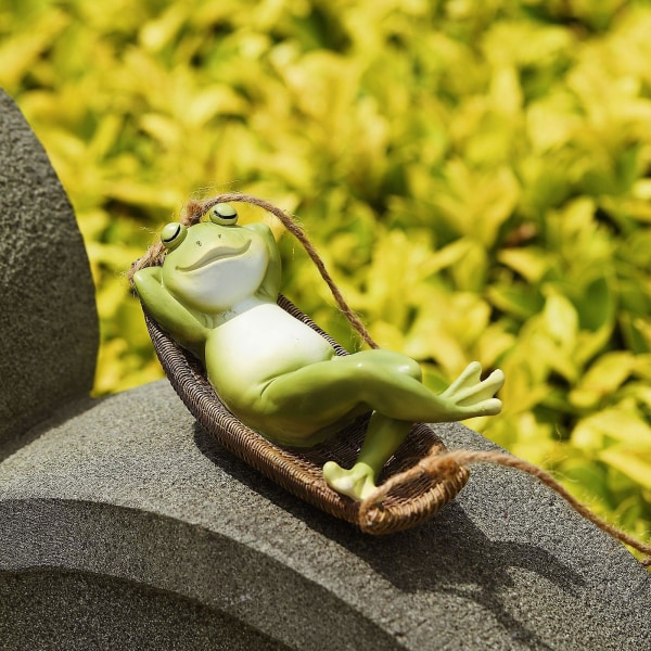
Set the gripper width for the rattan hammock at pixel (x=314, y=458): how wide is it? Answer in millimetres. Leave out the unit. Answer: 64
What's the distance from my viewpoint to the frog figurine at pixel (x=290, y=350)? Answer in millimetres. Leave out the unit. Answer: 570
